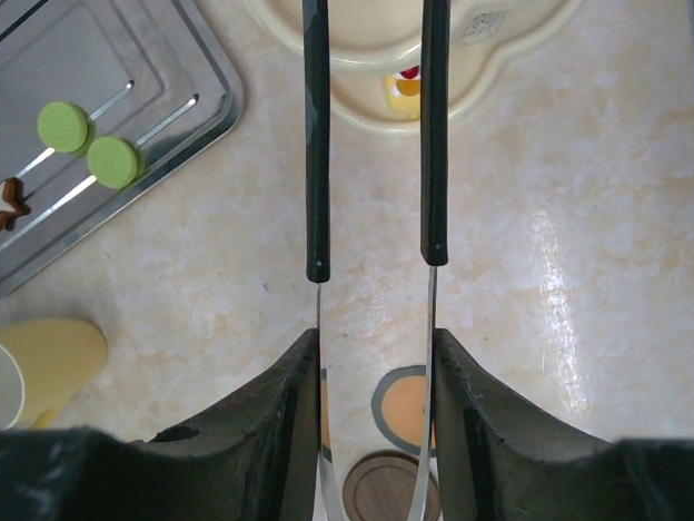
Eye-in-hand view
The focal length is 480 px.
how far do I still have to push forward to be even with the yellow mug Answer: 9.6 centimetres ahead.
Say whether the arm needs to shift left or right to align with the yellow mug. Answer: Left.
